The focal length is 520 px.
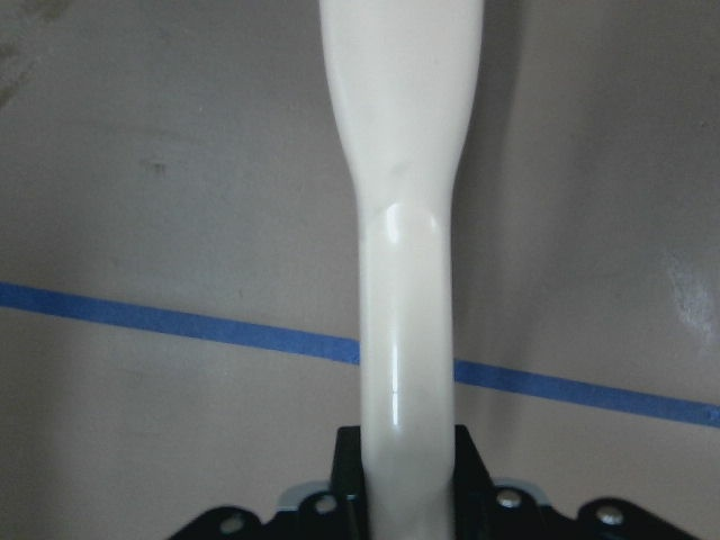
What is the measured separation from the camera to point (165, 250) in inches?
8.59

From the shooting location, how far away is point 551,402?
0.763ft

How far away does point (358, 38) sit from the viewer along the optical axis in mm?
123

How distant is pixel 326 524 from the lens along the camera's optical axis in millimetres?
106

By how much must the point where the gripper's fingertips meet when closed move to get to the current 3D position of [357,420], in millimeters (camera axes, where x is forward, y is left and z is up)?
(74, 14, -10)

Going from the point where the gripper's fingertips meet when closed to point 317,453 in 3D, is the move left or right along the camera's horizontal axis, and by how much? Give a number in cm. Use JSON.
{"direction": "left", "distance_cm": 3.2}

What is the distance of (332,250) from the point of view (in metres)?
0.218

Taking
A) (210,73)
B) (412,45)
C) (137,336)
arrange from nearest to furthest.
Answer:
(412,45), (210,73), (137,336)

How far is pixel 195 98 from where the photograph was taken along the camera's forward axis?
20.5cm

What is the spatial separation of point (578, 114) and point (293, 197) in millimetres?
118

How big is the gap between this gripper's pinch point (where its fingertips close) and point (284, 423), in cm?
8.9

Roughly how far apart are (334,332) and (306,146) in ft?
0.258

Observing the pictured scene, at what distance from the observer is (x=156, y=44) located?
0.201 m

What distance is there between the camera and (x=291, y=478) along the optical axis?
24.1 centimetres

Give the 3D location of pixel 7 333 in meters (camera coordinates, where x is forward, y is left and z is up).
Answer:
(0.227, 0.155, -0.028)

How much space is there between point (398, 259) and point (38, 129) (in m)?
0.171

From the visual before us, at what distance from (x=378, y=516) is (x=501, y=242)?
128 mm

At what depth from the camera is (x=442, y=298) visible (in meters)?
0.127

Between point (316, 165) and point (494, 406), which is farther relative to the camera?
point (494, 406)

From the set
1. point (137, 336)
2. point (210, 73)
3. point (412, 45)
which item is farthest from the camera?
point (137, 336)

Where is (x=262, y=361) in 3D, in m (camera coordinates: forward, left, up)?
(0.229, 0.044, -0.040)

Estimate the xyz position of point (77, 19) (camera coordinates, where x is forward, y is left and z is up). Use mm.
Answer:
(200, 109, 96)

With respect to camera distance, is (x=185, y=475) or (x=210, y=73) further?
(x=185, y=475)

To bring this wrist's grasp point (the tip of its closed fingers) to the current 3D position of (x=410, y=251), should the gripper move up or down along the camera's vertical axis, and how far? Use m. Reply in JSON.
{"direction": "up", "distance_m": 0.062}

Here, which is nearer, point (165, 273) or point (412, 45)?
point (412, 45)

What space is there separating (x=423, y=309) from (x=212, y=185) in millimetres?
124

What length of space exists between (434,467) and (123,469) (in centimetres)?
17.8
